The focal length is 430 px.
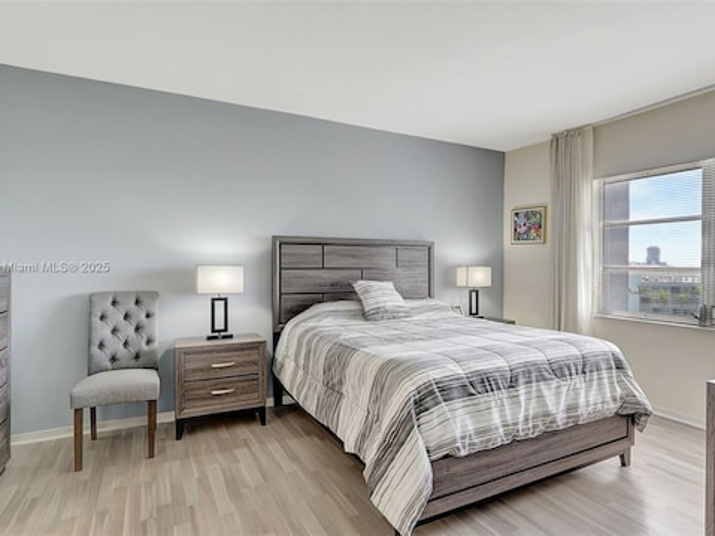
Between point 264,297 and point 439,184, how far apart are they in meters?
2.30

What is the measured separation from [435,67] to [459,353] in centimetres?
199

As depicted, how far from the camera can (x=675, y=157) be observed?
3449 millimetres

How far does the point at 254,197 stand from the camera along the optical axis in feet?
13.0

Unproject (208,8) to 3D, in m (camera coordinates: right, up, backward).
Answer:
(-0.81, 1.42, -2.45)

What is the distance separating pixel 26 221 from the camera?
10.9ft

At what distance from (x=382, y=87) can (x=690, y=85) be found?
2.37 m

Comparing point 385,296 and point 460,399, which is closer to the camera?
point 460,399

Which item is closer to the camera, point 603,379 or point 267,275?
point 603,379

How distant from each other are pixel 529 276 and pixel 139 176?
4.00 meters

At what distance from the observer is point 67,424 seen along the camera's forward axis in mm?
3398

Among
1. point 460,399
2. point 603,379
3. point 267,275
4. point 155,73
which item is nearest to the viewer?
point 460,399

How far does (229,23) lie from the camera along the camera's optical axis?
258 centimetres

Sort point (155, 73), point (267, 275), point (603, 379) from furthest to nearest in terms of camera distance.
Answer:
1. point (267, 275)
2. point (155, 73)
3. point (603, 379)

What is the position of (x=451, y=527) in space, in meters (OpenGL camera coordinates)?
(0.46, -1.27, -2.08)

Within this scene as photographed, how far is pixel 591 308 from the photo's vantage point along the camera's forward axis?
4116 mm

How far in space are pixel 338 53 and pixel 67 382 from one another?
3086 mm

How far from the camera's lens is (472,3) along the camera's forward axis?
7.40 ft

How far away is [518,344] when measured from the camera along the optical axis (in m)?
2.54

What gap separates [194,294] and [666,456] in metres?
3.75

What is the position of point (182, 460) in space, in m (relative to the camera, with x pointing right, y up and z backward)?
(-1.13, -1.26, -2.93)

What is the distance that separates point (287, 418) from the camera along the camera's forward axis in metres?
3.67

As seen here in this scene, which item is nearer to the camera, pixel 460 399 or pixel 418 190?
pixel 460 399
